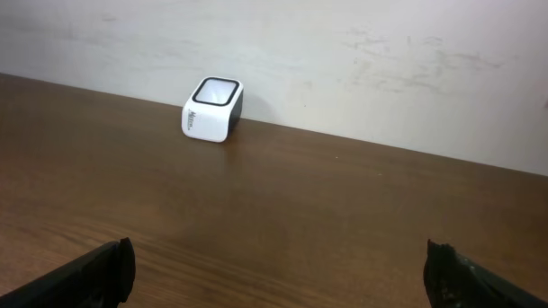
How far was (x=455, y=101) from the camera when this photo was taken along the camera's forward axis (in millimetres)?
548

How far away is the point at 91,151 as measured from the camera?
473 mm

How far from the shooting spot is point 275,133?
0.61 metres

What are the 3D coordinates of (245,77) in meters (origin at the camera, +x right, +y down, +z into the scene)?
(-0.062, -0.163, 0.623)

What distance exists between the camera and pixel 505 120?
0.54 meters

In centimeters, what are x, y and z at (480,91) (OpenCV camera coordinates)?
(37.7, -11.5, 52.9)

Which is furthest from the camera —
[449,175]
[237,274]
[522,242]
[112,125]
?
[112,125]

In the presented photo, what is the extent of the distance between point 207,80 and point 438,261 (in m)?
0.57

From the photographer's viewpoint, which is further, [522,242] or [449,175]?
[449,175]

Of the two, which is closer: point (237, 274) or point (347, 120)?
point (237, 274)

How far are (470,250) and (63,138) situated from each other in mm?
643

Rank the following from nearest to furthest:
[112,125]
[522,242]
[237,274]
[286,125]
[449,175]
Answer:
[237,274]
[522,242]
[449,175]
[112,125]
[286,125]

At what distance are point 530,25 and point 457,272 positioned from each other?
0.59m

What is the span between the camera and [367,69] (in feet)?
1.83

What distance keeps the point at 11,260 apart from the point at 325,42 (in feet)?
1.80

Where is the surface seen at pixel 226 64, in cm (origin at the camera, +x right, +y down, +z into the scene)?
(-10.2, -19.1, 61.9)

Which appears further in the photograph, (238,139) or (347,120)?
(347,120)

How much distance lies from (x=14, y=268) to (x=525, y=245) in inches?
23.02

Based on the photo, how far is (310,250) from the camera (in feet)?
1.10

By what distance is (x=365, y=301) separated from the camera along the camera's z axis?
0.928 ft

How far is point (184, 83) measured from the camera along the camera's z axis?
66.3cm

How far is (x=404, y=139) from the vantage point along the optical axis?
0.60m

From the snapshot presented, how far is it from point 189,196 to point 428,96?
470mm
